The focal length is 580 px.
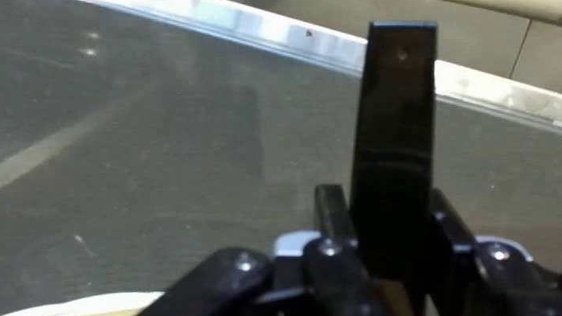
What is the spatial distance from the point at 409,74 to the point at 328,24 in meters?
1.00

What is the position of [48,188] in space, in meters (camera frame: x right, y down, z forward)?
(-0.107, 0.014, 0.267)

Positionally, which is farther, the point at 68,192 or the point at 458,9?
the point at 458,9

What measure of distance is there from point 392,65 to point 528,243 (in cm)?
15.8

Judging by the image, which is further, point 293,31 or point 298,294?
point 293,31

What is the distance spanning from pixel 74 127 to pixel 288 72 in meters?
0.10

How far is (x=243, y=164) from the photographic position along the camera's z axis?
26.5 centimetres

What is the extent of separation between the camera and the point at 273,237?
0.27 m

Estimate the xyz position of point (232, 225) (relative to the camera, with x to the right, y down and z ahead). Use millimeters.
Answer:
(-23, 32, 272)

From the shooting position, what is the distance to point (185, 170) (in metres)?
0.27

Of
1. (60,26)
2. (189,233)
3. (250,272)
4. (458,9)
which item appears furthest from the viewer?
(458,9)

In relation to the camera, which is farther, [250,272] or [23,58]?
[23,58]

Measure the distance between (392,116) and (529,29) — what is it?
3.544ft

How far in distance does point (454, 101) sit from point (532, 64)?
38.22 inches

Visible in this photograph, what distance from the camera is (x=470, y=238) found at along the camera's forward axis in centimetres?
13.9

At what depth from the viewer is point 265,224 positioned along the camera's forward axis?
0.27 metres

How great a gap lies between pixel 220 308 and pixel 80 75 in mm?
179

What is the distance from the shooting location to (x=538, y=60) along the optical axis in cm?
112.7

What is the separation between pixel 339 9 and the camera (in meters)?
1.12

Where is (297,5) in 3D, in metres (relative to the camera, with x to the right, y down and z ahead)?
(0.031, -0.291, 1.122)

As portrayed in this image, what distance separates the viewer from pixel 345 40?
0.958 ft

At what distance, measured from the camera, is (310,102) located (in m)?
0.26

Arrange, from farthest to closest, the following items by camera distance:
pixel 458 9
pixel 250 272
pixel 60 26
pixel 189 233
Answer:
1. pixel 458 9
2. pixel 189 233
3. pixel 60 26
4. pixel 250 272
